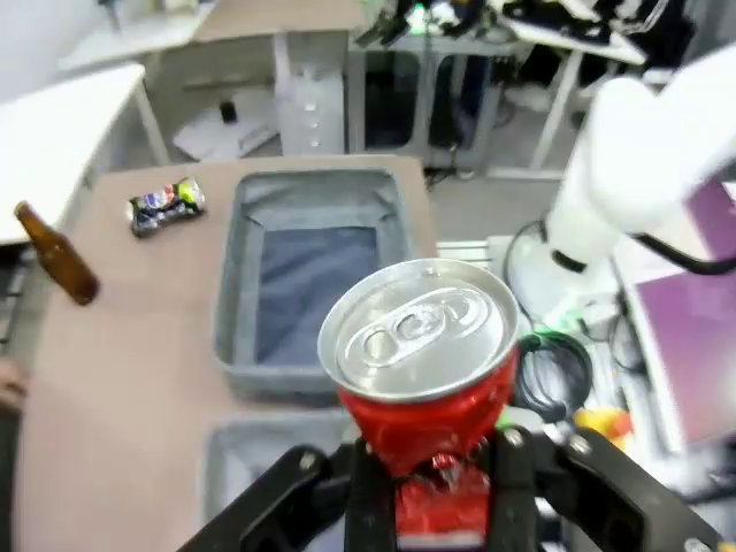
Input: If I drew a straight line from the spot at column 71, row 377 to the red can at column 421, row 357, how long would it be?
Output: 0.553 meters.
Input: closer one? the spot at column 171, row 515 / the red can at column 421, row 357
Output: The red can at column 421, row 357.
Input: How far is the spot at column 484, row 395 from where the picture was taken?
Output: 0.089 meters.
